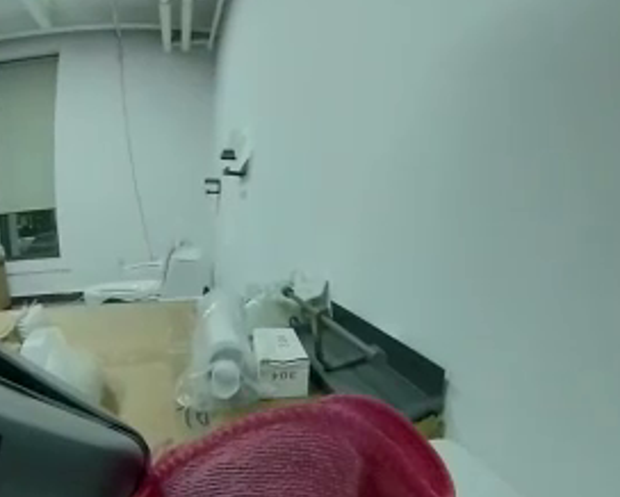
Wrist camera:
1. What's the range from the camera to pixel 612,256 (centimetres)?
The camera is 18.8 cm from pixel 612,256.
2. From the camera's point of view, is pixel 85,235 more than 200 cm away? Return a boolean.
True
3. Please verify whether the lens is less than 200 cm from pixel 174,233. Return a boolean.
False
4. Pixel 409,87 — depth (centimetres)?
Somewhere near 43.3 cm.
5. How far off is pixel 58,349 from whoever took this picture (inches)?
12.8 in, roughly.
